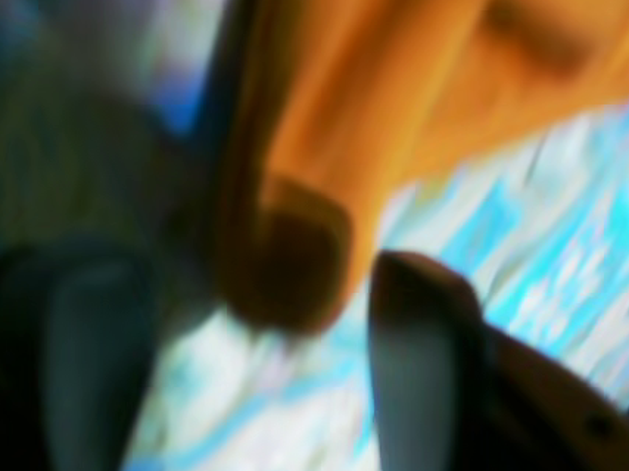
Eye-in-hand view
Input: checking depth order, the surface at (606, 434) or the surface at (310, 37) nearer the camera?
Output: The surface at (606, 434).
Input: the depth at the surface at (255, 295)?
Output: Roughly 147 millimeters.
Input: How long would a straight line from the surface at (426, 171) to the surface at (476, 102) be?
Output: Roughly 16 millimeters.
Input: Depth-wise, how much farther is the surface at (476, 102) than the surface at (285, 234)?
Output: Roughly 28 millimeters.
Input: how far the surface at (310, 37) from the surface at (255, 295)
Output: Roughly 46 millimeters.
